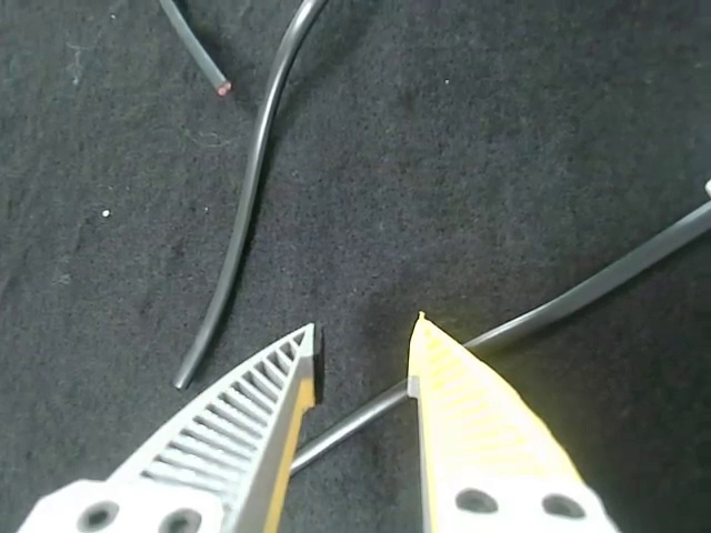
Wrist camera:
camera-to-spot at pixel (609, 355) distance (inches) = 4.6
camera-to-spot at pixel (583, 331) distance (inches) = 4.7
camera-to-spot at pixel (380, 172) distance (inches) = 5.3
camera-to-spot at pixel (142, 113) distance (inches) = 6.2
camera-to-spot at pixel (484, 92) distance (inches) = 5.0
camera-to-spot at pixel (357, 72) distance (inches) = 5.4
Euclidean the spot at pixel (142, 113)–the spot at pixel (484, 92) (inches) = 4.0
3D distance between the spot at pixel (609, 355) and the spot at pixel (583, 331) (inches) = 0.3
